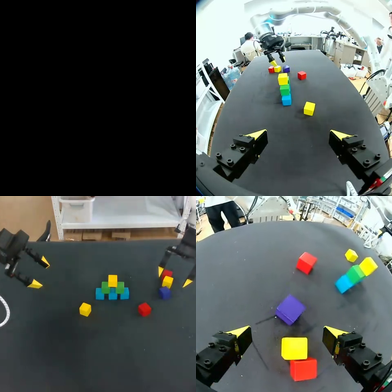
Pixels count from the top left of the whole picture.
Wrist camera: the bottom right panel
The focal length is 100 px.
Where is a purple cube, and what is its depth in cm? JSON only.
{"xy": [290, 308], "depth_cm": 13.3}
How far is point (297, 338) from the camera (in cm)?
11.5
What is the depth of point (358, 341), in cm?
6.1
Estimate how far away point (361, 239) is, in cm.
47.4
